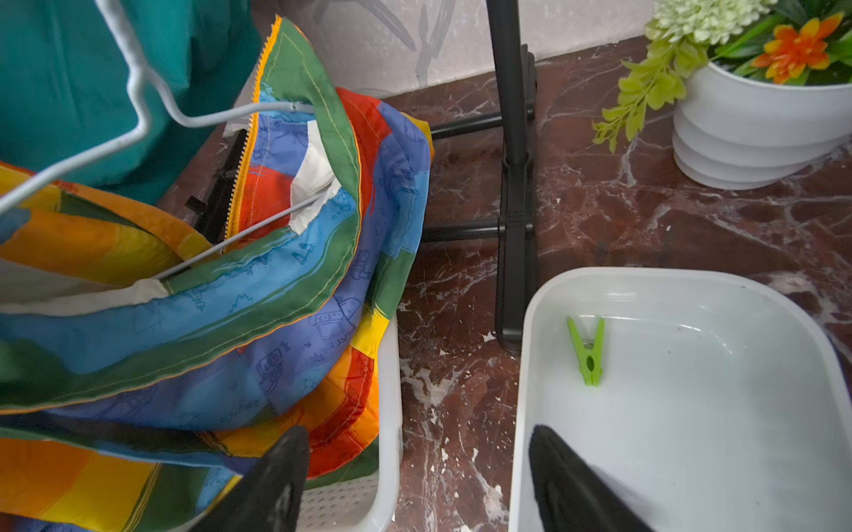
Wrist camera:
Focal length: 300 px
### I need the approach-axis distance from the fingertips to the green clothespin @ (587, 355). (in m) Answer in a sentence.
Counting only the direction the gripper points, the green clothespin @ (587, 355) is ahead of the jaw tips by 0.135m.

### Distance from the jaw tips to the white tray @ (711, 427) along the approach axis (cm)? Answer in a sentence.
The white tray @ (711, 427) lies ahead of the gripper tips, along the gripper axis, by 8.5cm.

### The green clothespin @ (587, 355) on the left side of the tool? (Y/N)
N

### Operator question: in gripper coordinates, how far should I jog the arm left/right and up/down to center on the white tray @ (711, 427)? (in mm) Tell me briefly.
The gripper should go 214mm right and 107mm down.

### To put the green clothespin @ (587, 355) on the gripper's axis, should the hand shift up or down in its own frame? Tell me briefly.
Move the gripper down.

